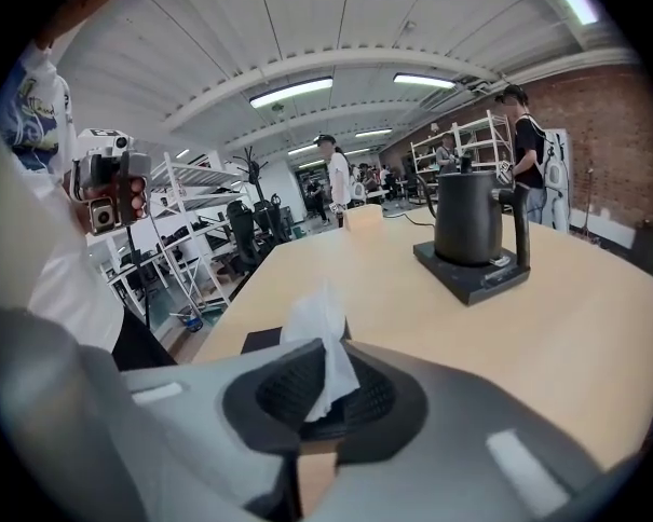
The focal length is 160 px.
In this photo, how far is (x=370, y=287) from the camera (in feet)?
1.007

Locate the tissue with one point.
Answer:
[321, 332]

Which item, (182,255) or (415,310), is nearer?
(415,310)

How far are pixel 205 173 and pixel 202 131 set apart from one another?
4.062 ft

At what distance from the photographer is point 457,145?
2400mm

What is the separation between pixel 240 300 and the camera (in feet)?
1.324

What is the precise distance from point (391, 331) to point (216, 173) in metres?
3.079

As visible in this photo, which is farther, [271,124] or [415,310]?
[271,124]

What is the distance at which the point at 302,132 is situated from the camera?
3.705m

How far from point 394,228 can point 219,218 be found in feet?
21.218

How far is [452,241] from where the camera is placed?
22.6cm

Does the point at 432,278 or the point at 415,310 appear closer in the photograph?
the point at 415,310

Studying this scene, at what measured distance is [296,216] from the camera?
5741mm

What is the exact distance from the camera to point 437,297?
0.736 ft

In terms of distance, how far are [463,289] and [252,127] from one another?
4.339 metres

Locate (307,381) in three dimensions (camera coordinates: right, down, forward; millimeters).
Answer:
(-11, 64, 74)

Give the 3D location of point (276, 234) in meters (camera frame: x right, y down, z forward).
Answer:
(-0.676, -0.359, 2.143)

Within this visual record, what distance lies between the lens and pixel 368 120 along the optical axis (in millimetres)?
3628
